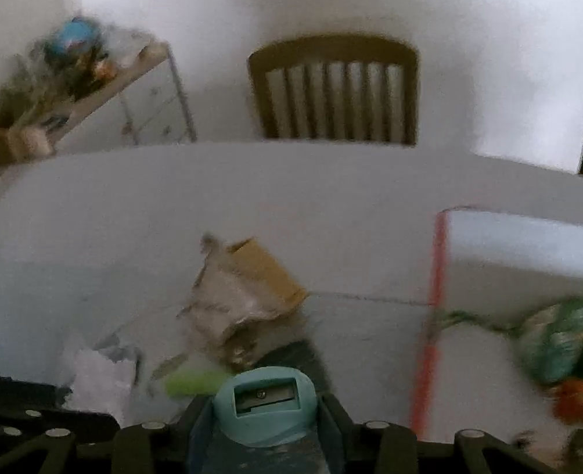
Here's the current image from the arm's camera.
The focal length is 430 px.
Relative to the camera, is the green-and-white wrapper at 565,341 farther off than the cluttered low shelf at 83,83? no
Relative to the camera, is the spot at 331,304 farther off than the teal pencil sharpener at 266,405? yes
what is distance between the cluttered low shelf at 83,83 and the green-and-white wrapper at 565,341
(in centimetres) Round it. roughly 120 centimetres
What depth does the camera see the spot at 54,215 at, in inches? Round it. roughly 23 inches
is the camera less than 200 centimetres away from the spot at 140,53 yes
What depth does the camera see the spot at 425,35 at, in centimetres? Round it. roughly 105 centimetres
